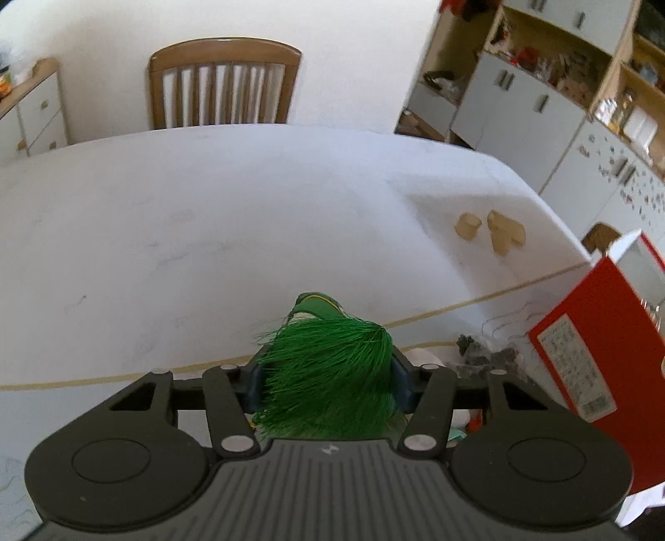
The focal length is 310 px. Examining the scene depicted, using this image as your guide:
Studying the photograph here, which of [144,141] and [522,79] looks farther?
[522,79]

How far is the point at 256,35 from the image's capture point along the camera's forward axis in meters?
0.681

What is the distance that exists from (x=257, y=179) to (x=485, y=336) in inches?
9.67

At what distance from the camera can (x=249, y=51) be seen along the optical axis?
2.182 feet

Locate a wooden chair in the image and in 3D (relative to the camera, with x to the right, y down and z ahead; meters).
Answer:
(225, 84), at (-0.302, -0.555, 0.725)

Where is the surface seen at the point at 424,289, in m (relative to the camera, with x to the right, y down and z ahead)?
(0.076, 0.008, 0.246)

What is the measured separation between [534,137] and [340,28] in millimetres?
1544

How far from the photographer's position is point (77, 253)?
178 mm

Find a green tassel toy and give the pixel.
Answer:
[328, 366]

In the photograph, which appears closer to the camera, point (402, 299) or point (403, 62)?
point (402, 299)

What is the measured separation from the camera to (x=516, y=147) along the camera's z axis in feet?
5.581

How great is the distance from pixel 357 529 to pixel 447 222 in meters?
0.320

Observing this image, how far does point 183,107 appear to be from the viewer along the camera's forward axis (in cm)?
78.7

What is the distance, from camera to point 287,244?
23.7cm

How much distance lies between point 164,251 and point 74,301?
7.7 cm

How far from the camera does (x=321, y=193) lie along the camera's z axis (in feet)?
0.945

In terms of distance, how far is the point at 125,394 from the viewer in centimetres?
7.1

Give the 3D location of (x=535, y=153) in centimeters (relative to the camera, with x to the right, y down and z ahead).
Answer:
(131.7, -82.0, 158.4)

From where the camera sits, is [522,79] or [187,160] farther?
[522,79]
